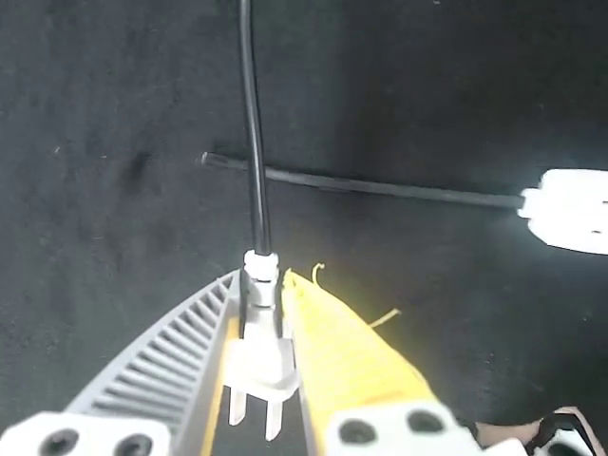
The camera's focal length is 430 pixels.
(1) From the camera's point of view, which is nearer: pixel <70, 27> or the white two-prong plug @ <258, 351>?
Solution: The white two-prong plug @ <258, 351>
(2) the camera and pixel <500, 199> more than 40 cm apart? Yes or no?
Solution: No
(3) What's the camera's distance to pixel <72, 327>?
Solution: 22 cm
